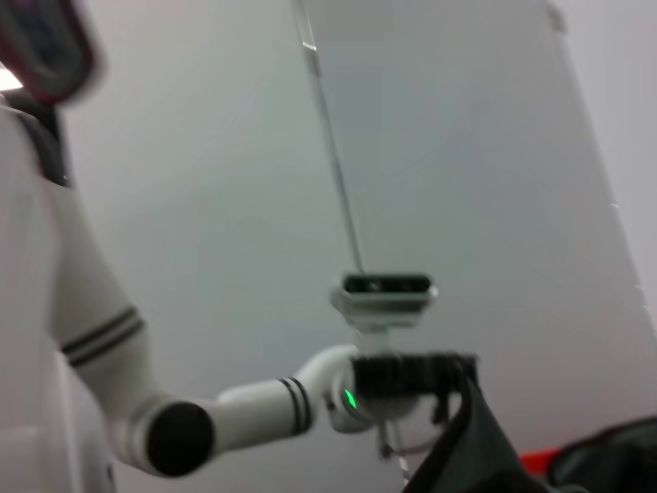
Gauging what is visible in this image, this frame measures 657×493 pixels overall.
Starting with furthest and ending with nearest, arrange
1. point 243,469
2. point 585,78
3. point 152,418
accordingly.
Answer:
1. point 585,78
2. point 243,469
3. point 152,418

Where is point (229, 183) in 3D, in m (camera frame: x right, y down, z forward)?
(-0.158, -0.097, 0.929)

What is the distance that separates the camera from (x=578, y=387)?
87.8 centimetres

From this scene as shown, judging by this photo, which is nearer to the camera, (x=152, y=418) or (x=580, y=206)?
(x=152, y=418)

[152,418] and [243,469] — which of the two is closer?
[152,418]

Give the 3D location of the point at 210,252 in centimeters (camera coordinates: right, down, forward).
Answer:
(-18.2, 0.5, 90.7)

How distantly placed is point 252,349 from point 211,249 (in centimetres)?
15.8

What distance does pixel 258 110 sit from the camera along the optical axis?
955 millimetres

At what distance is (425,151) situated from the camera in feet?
3.140

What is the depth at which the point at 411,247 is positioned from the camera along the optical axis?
3.024 ft

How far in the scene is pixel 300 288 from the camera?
35.49 inches

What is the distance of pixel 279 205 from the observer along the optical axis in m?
0.926

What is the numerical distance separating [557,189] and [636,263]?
0.156m

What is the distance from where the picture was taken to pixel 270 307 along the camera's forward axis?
2.932 ft

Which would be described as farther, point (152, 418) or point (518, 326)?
point (518, 326)

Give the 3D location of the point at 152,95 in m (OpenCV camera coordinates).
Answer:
(-0.278, -0.233, 0.951)

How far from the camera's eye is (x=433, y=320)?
35.31 inches

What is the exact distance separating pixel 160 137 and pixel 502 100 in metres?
0.532

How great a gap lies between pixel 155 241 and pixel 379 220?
330 millimetres

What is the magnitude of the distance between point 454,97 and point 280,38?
11.32 inches

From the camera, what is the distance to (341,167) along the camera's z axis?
37.18 inches

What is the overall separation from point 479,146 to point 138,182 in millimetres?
520

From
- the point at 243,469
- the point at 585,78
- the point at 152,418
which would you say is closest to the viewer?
the point at 152,418
